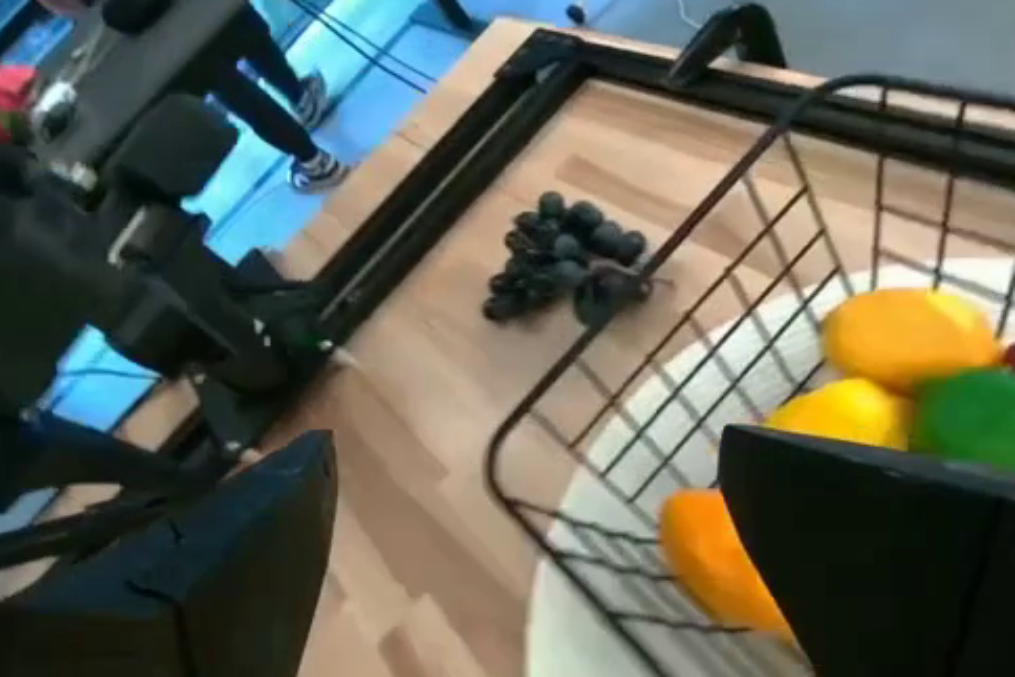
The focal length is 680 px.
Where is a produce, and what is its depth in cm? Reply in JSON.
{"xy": [699, 539], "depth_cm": 28.2}
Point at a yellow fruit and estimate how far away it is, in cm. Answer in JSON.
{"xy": [909, 336], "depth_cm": 28.6}
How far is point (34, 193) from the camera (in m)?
0.22
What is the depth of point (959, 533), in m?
0.07
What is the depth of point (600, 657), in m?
0.33
